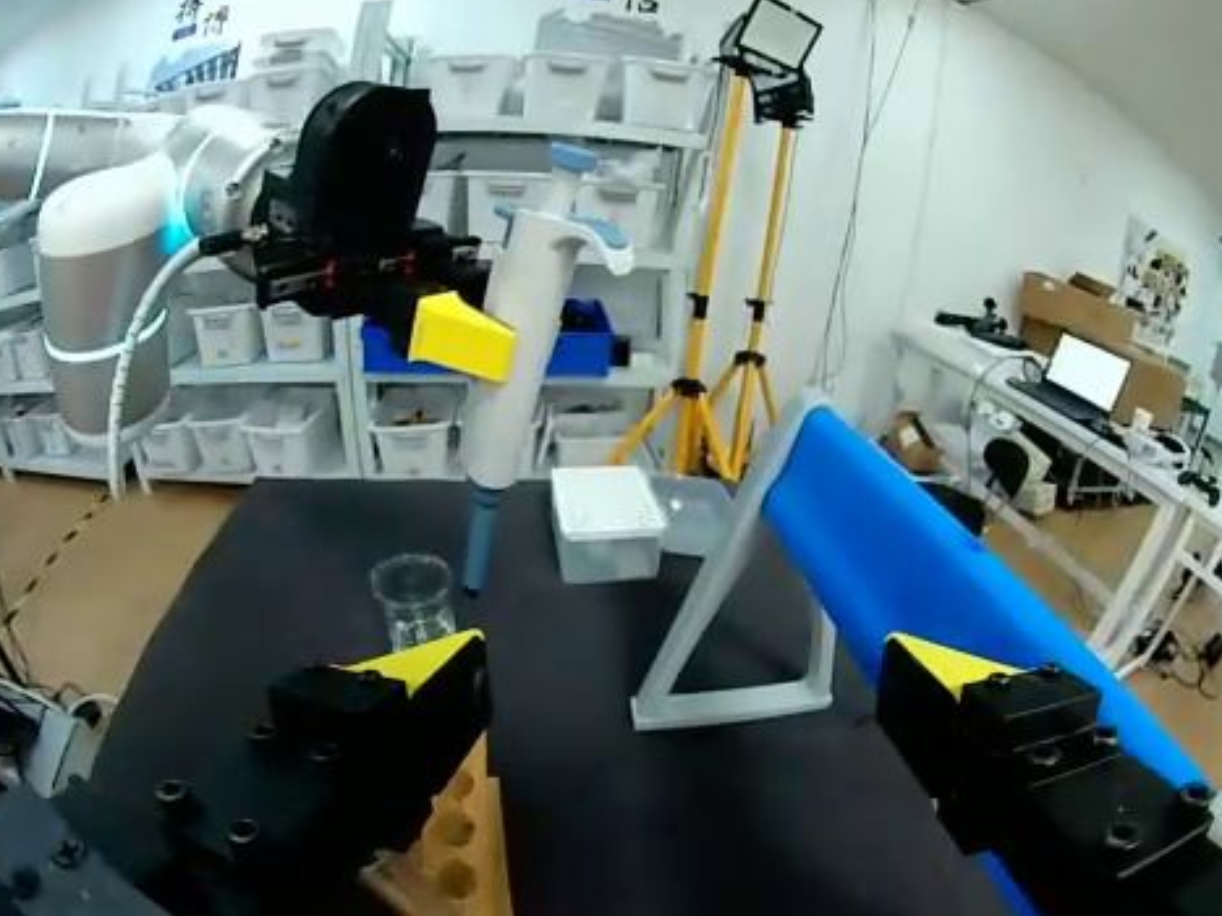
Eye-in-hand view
Input: Quick check: width of the white tip box? Reply in plain English.
Output: Best guess: 4.4 in.
Input: From where this photo was taken, how far away is the pipette? Reply in plain English.
Output: Its depth is about 7.8 in.
Input: What distance separates the blue top bar from the camera? Reply in plain English.
Output: About 8.3 in from the camera.
